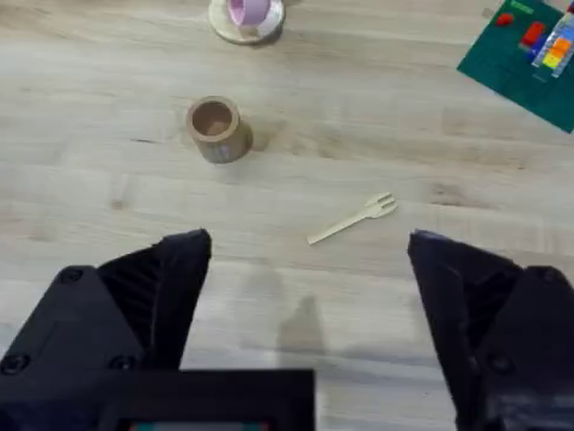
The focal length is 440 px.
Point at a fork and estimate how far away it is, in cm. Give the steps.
Location: (380, 205)
Edge pixels: (307, 242), (394, 198)
Span in the image = sqrt((394 - 307)^2 + (242 - 198)^2) = 97 px
True span ≈ 11.2 cm
Distance from the camera = focal length * true span / span in the image = 440 * 11.2 / 97 = 50.8 cm
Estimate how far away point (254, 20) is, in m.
0.524
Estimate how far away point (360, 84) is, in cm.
55.8
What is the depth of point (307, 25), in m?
0.586
